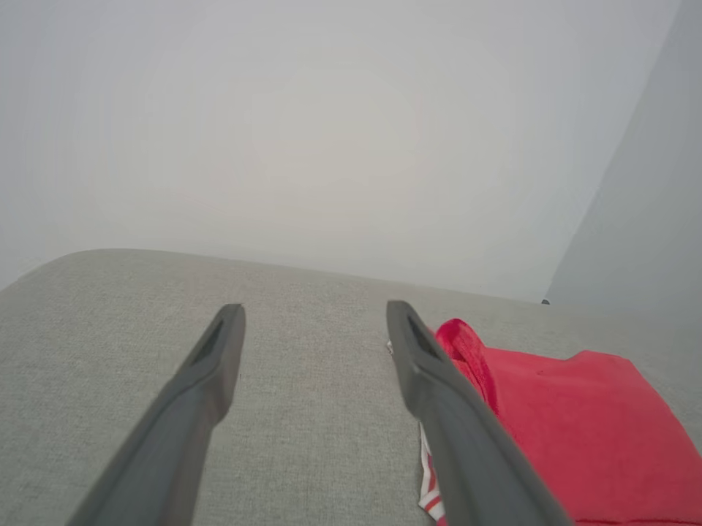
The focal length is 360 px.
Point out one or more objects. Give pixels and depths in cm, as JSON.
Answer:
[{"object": "garment", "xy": [586, 431], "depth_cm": 27.5}]

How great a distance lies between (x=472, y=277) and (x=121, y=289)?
2.015 feet

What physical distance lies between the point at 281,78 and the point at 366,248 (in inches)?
12.88

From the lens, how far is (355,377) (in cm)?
29.7

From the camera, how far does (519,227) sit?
2.278 feet

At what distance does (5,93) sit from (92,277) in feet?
1.291

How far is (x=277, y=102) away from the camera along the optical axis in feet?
1.787

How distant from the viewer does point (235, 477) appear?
21.2 centimetres

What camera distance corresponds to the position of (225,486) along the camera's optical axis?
20.7cm

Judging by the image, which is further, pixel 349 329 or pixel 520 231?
pixel 520 231

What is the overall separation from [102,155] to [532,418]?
2.236 ft

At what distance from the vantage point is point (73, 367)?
26.1cm

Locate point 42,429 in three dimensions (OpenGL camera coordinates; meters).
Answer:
(-0.200, -0.109, -0.212)

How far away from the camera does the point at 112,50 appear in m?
0.482

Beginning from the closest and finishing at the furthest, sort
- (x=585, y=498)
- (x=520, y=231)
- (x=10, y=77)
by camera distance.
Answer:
1. (x=585, y=498)
2. (x=10, y=77)
3. (x=520, y=231)

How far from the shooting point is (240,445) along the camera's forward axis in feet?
0.755

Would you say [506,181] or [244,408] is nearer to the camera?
[244,408]

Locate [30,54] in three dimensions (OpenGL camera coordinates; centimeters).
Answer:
(-47.8, 31.3, -46.8)
